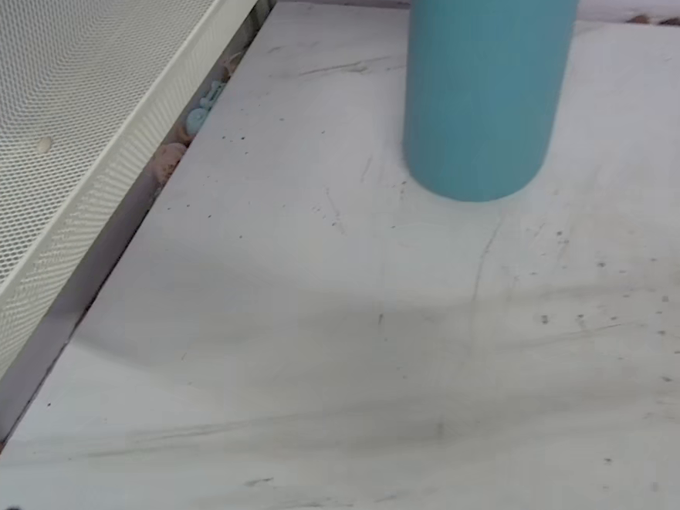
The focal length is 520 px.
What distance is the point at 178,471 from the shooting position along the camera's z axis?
0.301m

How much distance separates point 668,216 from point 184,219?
13.31 inches

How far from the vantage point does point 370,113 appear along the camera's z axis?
17.56 inches

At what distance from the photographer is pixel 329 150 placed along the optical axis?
16.88 inches

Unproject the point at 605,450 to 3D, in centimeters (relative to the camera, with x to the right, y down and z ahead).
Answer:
(13.7, 9.6, 29.1)

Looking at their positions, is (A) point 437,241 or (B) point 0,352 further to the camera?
(A) point 437,241

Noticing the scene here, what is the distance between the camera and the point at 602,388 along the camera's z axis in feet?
1.008

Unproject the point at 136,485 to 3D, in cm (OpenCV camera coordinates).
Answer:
(-12.2, 12.8, 29.9)

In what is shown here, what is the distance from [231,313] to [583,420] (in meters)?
0.219

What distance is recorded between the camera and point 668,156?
0.388 meters

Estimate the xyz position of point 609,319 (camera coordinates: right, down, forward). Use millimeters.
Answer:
(157, 36, 328)

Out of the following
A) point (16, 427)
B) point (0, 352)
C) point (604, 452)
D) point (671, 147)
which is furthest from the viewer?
point (671, 147)

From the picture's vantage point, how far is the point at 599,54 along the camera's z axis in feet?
1.476

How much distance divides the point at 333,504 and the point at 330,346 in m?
0.088

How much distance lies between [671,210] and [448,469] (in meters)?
0.220

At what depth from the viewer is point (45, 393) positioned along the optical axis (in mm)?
335

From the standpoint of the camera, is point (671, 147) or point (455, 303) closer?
point (455, 303)

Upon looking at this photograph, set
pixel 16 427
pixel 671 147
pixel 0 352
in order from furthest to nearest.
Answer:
1. pixel 671 147
2. pixel 16 427
3. pixel 0 352

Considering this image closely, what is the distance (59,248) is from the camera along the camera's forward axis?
7.44 inches

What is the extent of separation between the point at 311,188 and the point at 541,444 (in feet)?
0.739

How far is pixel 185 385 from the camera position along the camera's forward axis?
12.96 inches

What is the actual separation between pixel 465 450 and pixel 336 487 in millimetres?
73
